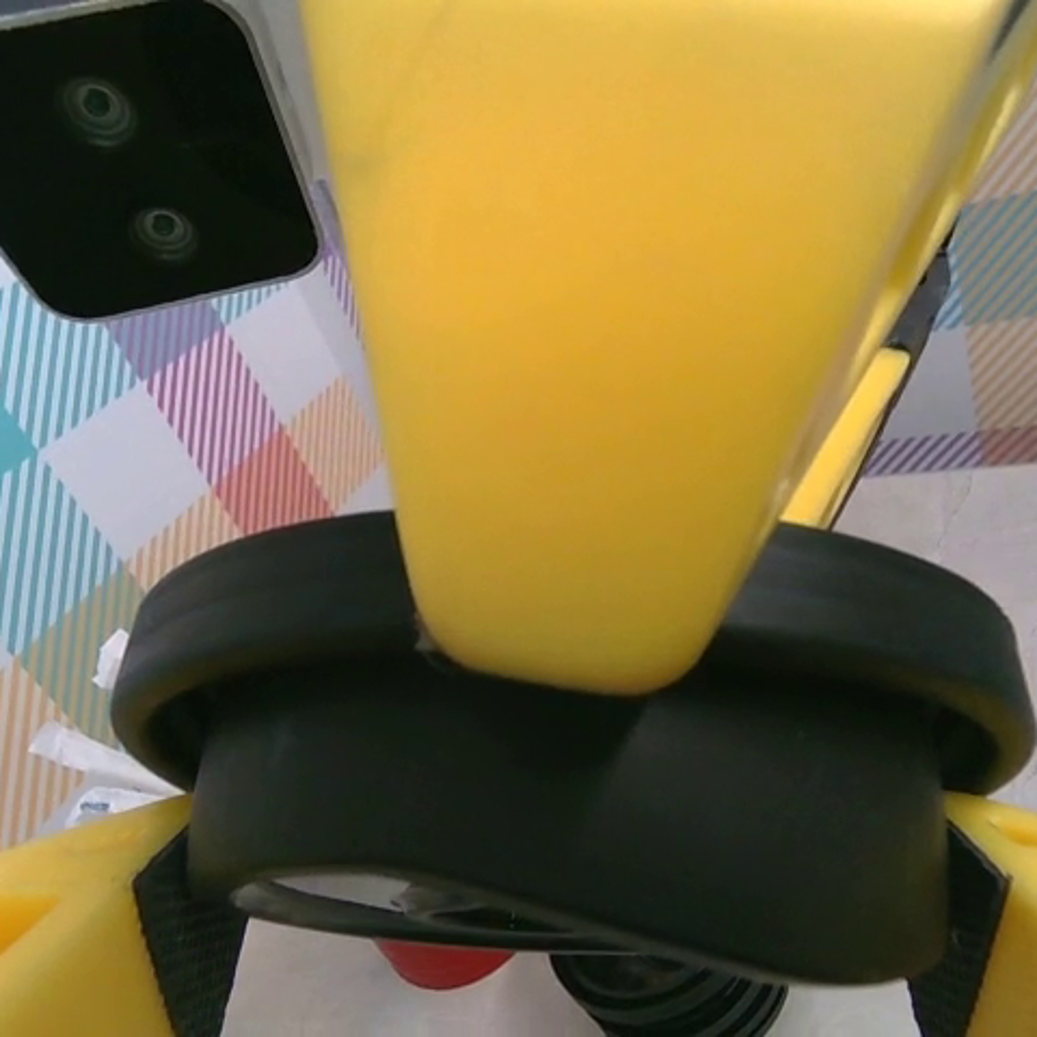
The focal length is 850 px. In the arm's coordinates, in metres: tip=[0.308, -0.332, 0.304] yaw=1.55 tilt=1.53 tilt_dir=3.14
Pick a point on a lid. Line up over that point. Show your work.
Lid: pixel (573, 822)
Where the gripper would land: (567, 842)
Offset right in the image ~ 0.008 m
Offset up in the image ~ -0.020 m, after correcting for the viewing angle (in raw pixels, the point is above the landing spot)
Image right, in the arm's axes = (cos(yaw), sin(yaw)) = (cos(1.55), sin(1.55)) = (0.021, 1.000)
Image up, in the arm's axes = (-sin(yaw), cos(yaw)) = (-1.000, 0.021)
Move = offset right * image right + offset up * image up = 0.008 * (0.021, 1.000) + (-0.020) * (-1.000, 0.021) = (0.020, 0.008) m
New position = tip + move = (0.308, -0.332) + (0.020, 0.008) = (0.328, -0.324) m
Length of the move = sqrt(0.020**2 + 0.008**2) = 0.022 m
Already lined up (within 0.02 m)? 0.022 >= 0.02, so no
